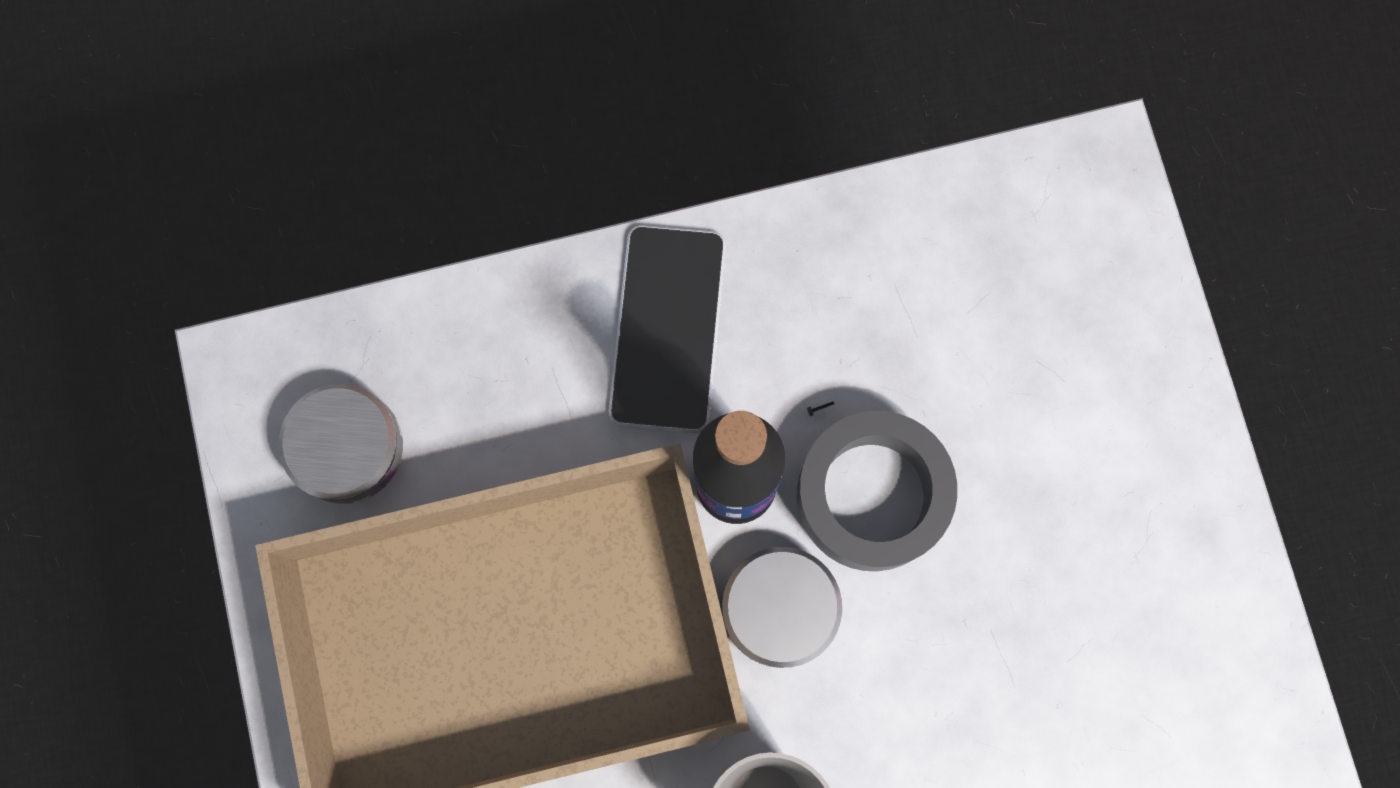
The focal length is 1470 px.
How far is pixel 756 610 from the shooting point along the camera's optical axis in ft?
3.39

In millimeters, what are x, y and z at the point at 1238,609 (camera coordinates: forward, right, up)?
(1064, 391, -156)

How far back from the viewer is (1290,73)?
1.97 metres

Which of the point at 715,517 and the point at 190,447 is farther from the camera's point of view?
the point at 190,447

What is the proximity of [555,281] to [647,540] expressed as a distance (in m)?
0.21

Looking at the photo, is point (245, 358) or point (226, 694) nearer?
point (245, 358)

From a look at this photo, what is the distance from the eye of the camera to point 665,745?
978 millimetres

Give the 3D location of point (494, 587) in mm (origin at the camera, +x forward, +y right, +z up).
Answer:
(1070, -150, -141)

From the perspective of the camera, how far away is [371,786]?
1.05 m

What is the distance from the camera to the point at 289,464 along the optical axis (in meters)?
1.06

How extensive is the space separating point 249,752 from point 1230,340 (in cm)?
135.3

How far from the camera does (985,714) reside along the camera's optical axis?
105.2cm

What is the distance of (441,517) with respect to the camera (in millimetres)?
1038

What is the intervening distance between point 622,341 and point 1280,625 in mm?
522

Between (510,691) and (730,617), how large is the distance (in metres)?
0.17

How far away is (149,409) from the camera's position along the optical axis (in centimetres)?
190.4

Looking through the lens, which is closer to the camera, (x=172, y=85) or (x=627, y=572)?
(x=627, y=572)
